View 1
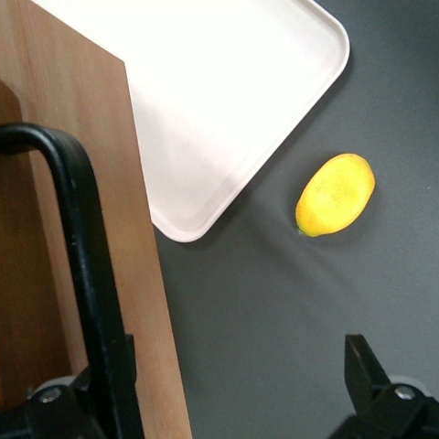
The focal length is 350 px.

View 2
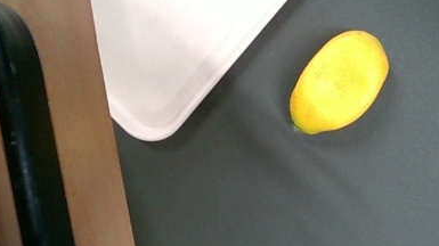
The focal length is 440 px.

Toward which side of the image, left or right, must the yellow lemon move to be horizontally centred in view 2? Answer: left
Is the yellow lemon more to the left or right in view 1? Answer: right
